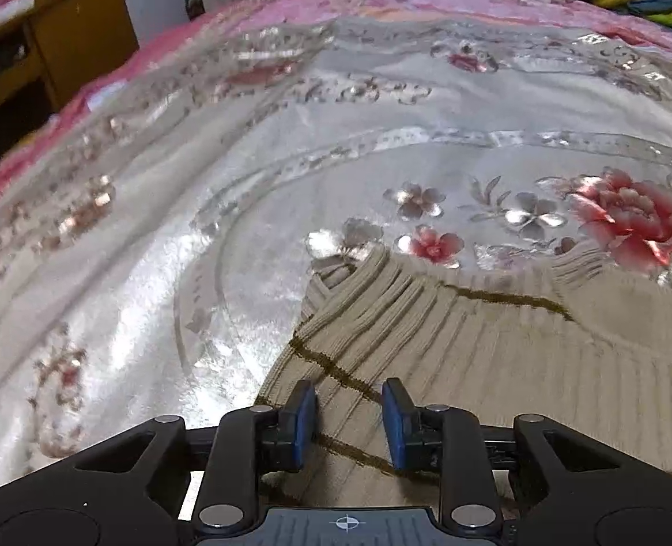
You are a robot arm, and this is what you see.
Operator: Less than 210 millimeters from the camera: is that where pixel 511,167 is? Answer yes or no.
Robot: No.
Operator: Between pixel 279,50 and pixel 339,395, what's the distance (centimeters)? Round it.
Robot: About 59 centimeters.
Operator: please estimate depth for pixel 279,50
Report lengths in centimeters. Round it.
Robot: About 59 centimeters.
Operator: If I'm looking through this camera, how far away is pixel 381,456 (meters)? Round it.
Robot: About 0.13 meters.
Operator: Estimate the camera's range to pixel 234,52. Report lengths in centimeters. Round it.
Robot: About 62 centimeters.
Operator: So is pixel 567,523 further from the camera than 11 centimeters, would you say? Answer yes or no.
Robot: No.
